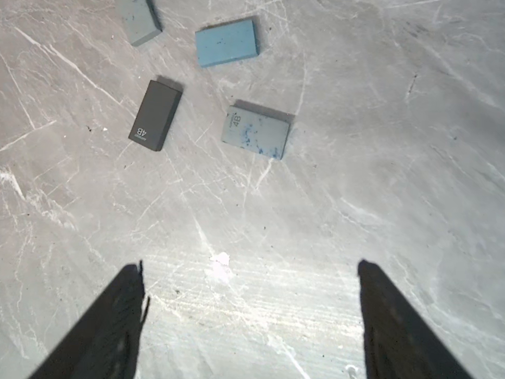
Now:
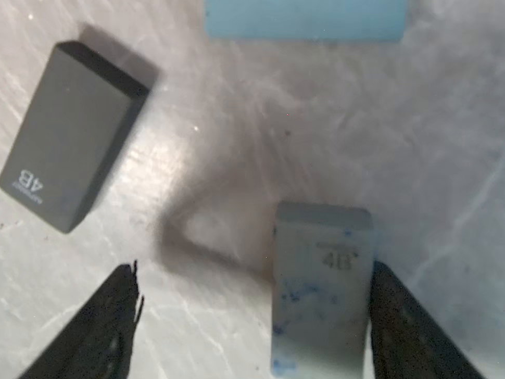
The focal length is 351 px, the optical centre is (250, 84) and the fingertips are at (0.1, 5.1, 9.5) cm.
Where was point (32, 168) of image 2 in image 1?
[142, 126]
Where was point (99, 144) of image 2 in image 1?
[166, 110]
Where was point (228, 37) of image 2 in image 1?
[206, 66]
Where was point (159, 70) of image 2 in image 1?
[184, 85]
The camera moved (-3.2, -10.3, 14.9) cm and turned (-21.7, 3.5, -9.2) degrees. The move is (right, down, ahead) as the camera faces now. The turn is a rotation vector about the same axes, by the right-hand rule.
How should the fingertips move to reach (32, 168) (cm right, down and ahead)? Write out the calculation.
Same point in image 1: (142, 126)
Lens distortion: small
With the camera's turn undone = (142, 126) rotated by (21.7, -3.5, 9.2) degrees = (119, -30)
Disparity in y = -30 - 168 = -198 px
Pixels from centre = -30 - 84 = -114 px
Depth = (focal length × move down - pixels from centre × move ahead) / disparity = (351 × (-10.3) - (-114) × 14.9) / (-198) = (-3615.3 - (-1698.6)) / (-198) = -1916.7 / (-198) = 9.7 cm
Right of the camera = (x - centre x) × depth / focal length = (32 - 250) × 9.7 / 351 = -6.0 cm
Down from the camera = (y - centre y) × depth / focal length = (168 - 84) × 9.7 / 351 = 2.3 cm
Offset = (right, down, depth) - fingertips = (-6.0, 2.3, 9.7) - (0.1, 5.1, 9.5) = (-6.1, -2.8, 0.2) cm
If I closed now, would that point be between the fingertips? no
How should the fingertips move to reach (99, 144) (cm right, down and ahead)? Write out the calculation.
Same point in image 1: (166, 110)
Lens distortion: small
With the camera's turn undone = (166, 110) rotated by (21.7, -3.5, 9.2) degrees = (146, -44)
Disparity in y = -44 - 144 = -188 px
Pixels from centre = -44 - 84 = -128 px
Depth = (focal length × move down - pixels from centre × move ahead) / disparity = (351 × (-10.3) - (-128) × 14.9) / (-188) = (-3615.3 - (-1907.2)) / (-188) = -1708.1 / (-188) = 9.1 cm
Right of the camera = (x - centre x) × depth / focal length = (99 - 250) × 9.1 / 351 = -3.9 cm
Down from the camera = (y - centre y) × depth / focal length = (144 - 84) × 9.1 / 351 = 1.6 cm
Offset = (right, down, depth) - fingertips = (-3.9, 1.6, 9.1) - (0.1, 5.1, 9.5) = (-4.0, -3.5, -0.4) cm
If I closed now, would that point be between the fingertips? no
